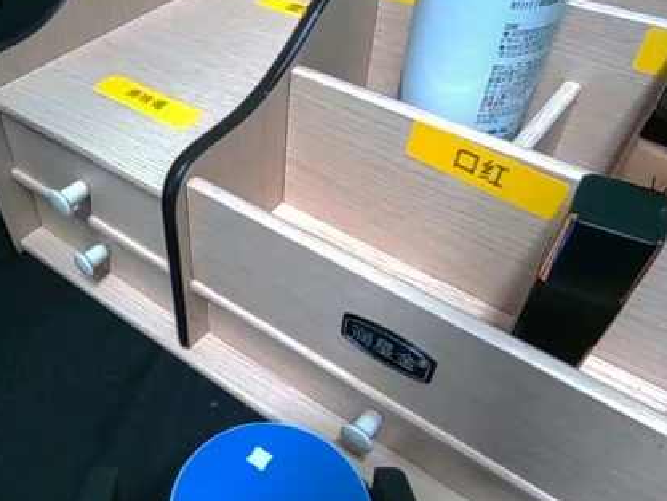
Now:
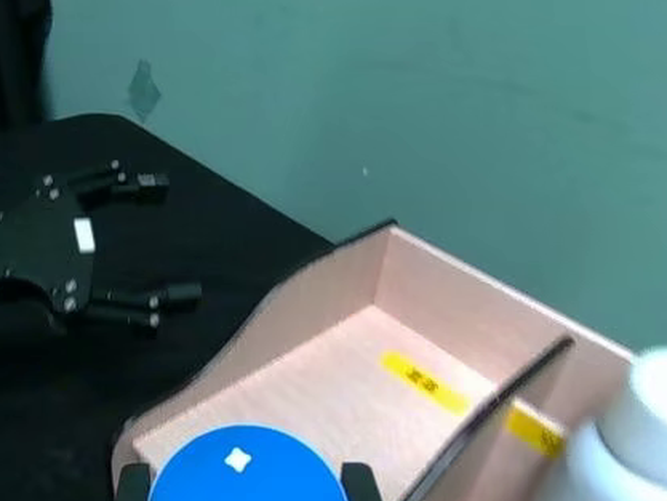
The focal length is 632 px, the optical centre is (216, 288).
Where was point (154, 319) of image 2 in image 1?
out of view
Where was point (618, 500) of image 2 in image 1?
out of view
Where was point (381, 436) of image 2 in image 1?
[261, 53]
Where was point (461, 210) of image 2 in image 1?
out of view
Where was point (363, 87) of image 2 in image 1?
out of view
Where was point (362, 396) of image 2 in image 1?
[239, 29]
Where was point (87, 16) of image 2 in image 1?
out of view
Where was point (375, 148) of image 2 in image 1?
out of view
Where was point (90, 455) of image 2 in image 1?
out of view
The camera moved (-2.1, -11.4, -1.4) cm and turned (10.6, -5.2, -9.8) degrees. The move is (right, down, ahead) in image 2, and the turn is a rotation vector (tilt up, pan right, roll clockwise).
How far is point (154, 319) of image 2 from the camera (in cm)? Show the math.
Same point in image 1: out of view, so can't triangulate
Depth ≈ 31.5 cm
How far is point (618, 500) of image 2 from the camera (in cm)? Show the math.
Same point in image 1: out of view, so can't triangulate
Depth ≈ 18.7 cm
